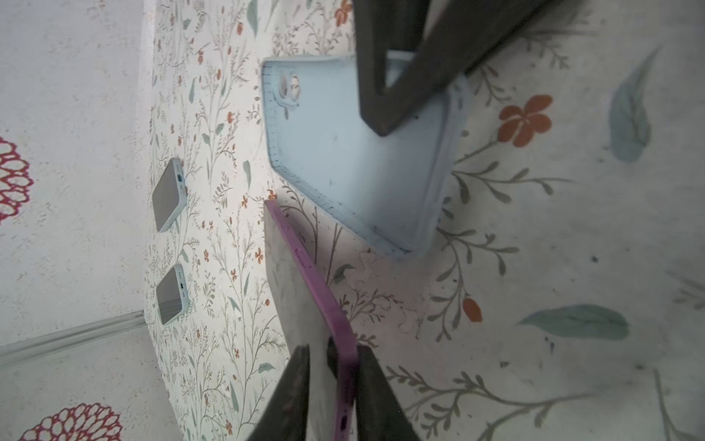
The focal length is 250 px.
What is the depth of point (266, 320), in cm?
23.8
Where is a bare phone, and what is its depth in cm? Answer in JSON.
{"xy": [172, 294], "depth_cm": 41.5}
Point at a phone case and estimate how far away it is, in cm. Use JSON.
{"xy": [336, 320], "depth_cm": 8.9}
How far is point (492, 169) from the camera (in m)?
0.10
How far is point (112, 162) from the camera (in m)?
0.52
